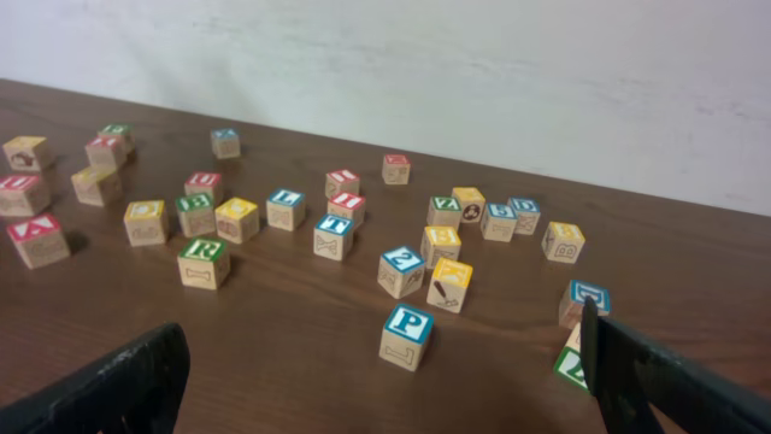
Question: How far are the pincers' tips from the red-lettered cube @ (36,234)? (in cm)
Answer: 35.9 centimetres

